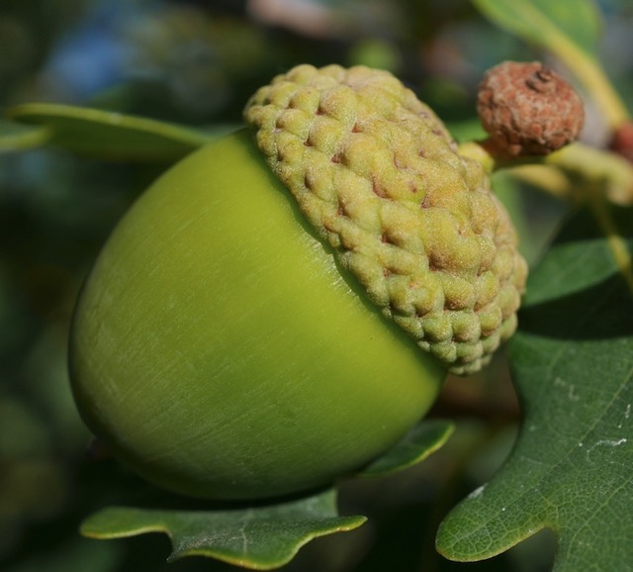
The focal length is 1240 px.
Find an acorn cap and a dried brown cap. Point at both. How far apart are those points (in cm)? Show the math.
Acorn cap: pixel (396, 205), depth ≈ 7.1 cm
Dried brown cap: pixel (528, 109), depth ≈ 7.4 cm
Difference in the image plane ≈ 1.0 cm
Depth difference = 7.4 - 7.1 = 0.3 cm
Total distance = √(difference in the image plane² + depth difference²) = √(1.0² + 0.3²) = 1.0 cm
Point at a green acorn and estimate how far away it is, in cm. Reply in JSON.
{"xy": [292, 291], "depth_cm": 6.9}
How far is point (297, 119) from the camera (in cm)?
7.3
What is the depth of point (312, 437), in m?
0.070
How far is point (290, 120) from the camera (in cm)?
7.3
